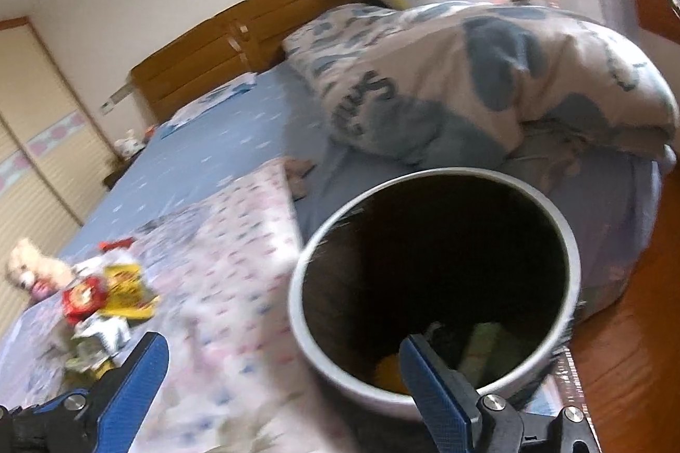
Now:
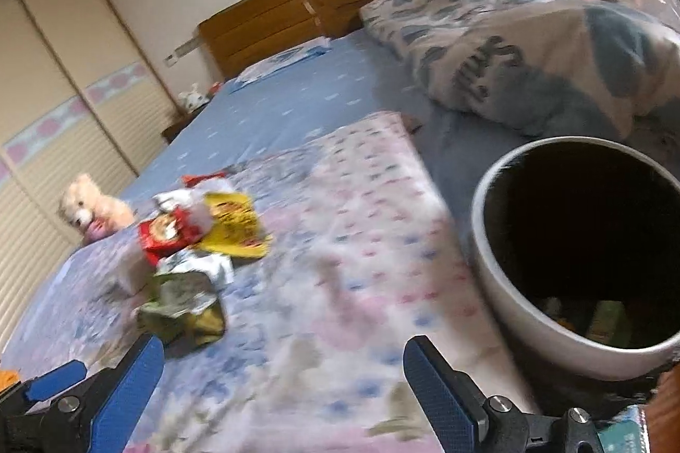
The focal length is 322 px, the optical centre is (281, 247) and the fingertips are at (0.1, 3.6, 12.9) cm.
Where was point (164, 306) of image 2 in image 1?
[80, 362]
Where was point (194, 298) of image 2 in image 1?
[95, 356]
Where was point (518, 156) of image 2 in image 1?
[360, 203]
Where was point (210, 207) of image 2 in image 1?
[109, 278]
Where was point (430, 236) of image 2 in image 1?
[269, 292]
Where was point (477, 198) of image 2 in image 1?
[304, 255]
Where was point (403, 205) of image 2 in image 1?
[256, 264]
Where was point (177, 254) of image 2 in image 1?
[89, 318]
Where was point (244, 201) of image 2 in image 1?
[136, 270]
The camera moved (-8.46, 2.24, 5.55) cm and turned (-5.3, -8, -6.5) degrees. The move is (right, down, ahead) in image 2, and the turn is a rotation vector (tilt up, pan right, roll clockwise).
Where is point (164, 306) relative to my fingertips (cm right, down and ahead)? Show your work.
In image 1: (80, 362)
Lens distortion: too large to triangulate
Estimated depth ≈ 26.3 cm
Right of the camera ≈ -10.1 cm
Down from the camera ≈ 5.1 cm
Offset = (right, down, depth) - fingertips = (-10.1, 5.1, 26.3) - (0.1, 3.6, 12.9) = (-10.2, 1.5, 13.4) cm
Between the fingers? no
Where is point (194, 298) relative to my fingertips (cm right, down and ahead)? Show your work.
In image 1: (95, 356)
Lens distortion: too large to triangulate
Estimated depth ≈ 24.0 cm
Right of the camera ≈ -6.7 cm
Down from the camera ≈ 4.0 cm
Offset = (right, down, depth) - fingertips = (-6.7, 4.0, 24.0) - (0.1, 3.6, 12.9) = (-6.8, 0.4, 11.1) cm
Between the fingers? no
